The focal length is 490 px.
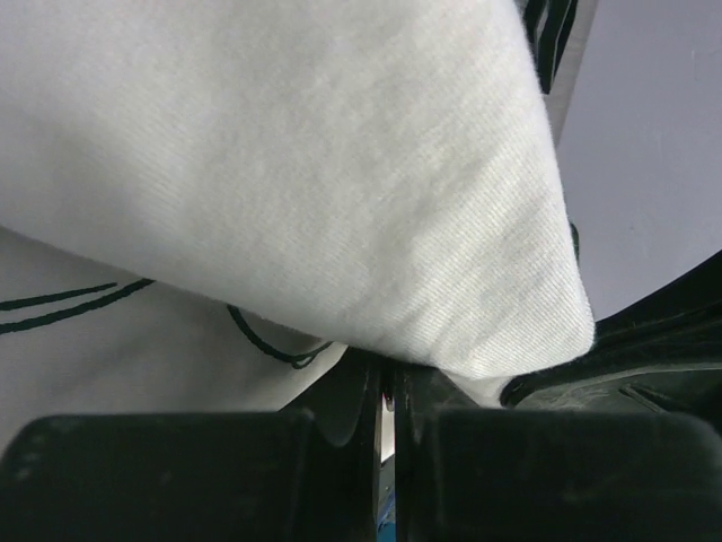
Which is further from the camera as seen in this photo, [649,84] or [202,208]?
[649,84]

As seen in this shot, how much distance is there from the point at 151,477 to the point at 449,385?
6.7cm

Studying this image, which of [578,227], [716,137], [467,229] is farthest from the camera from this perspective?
[578,227]

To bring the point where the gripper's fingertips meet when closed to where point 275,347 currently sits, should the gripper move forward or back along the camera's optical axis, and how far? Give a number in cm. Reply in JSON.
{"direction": "back", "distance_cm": 2.3}

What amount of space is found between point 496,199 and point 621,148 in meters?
0.670

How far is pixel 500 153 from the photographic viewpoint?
0.081m

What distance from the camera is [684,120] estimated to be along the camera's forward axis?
1.963 feet

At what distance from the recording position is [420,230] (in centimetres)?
8.5

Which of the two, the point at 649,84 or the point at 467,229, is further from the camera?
the point at 649,84

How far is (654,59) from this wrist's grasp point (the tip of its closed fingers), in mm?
641

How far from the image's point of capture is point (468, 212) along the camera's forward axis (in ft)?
0.279

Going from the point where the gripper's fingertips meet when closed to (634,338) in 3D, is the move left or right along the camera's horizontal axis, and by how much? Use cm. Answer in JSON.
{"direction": "right", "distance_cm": 7.6}

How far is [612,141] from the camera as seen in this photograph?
0.647 m

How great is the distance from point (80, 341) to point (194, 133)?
0.045 meters

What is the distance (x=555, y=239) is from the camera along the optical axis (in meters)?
0.093

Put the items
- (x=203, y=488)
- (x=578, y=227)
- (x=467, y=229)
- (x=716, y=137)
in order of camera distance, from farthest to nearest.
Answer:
(x=578, y=227), (x=716, y=137), (x=467, y=229), (x=203, y=488)

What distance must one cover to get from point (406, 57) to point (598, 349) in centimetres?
10.9

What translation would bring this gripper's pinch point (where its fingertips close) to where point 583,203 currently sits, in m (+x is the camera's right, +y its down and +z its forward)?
(0.320, -0.117, 0.545)

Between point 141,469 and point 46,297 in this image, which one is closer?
point 141,469

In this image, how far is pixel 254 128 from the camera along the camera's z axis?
73 mm

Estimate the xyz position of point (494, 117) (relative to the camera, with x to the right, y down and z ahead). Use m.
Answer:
(0.022, -0.025, 0.078)

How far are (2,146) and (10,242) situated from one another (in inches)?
0.71

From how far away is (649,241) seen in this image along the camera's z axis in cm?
66.9

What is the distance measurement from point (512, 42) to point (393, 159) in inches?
1.05

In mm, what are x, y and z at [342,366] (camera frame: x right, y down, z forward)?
(-4, 20, 104)

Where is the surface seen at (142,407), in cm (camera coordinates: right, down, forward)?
(-4.4, 2.7, 10.0)

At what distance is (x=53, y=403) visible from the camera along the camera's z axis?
0.087 meters
